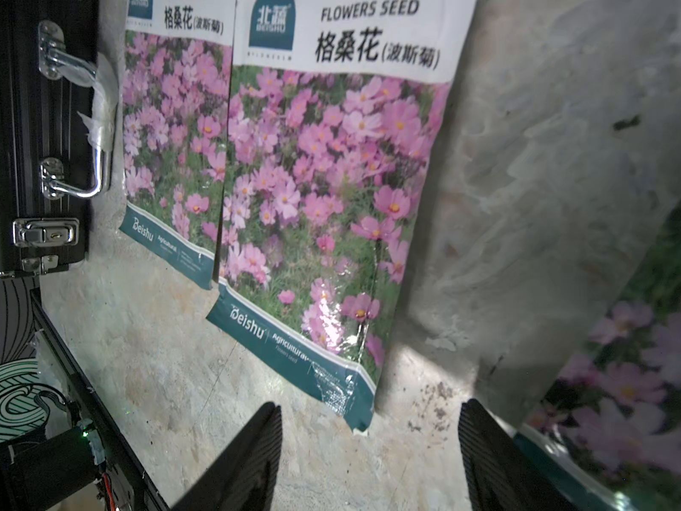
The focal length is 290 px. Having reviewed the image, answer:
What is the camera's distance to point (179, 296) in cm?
21.6

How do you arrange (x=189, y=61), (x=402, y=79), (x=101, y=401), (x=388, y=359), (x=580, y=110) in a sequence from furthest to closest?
(x=101, y=401) → (x=189, y=61) → (x=388, y=359) → (x=402, y=79) → (x=580, y=110)

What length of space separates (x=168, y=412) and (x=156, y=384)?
0.025m

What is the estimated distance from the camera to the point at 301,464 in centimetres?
15.7

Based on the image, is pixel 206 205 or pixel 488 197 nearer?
pixel 488 197

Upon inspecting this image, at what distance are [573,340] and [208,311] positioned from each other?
0.191 m

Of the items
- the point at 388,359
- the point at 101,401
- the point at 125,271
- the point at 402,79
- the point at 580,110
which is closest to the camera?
the point at 580,110

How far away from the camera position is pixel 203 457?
0.742ft

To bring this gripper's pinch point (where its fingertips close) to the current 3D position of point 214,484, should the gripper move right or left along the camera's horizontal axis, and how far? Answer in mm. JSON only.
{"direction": "left", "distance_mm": 36}

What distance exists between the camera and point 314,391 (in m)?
0.136

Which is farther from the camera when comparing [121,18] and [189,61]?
[121,18]

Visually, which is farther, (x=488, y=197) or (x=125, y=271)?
(x=125, y=271)

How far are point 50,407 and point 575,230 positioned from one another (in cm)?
56.9

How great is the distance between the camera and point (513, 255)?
84 mm

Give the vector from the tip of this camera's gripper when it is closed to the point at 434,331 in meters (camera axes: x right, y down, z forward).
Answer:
(0.026, -0.024, 0.007)

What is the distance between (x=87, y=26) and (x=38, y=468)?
389 millimetres

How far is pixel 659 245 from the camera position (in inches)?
2.47

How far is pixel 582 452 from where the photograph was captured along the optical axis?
0.077m

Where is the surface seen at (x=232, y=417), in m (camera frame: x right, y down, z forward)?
(-0.069, 0.098, 0.194)

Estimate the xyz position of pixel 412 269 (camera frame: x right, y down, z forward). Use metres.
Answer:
(0.027, 0.005, 0.103)

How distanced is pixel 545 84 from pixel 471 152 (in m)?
0.024

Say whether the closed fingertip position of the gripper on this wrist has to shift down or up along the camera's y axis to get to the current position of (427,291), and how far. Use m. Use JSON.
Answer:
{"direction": "up", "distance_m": 0.038}

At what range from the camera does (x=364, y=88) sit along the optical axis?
0.102 metres

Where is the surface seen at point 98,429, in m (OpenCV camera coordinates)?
(-0.266, 0.180, 0.343)

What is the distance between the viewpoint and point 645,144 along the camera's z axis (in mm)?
64

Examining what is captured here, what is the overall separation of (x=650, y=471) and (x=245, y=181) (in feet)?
0.569

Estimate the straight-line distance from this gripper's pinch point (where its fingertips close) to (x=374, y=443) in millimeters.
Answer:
42
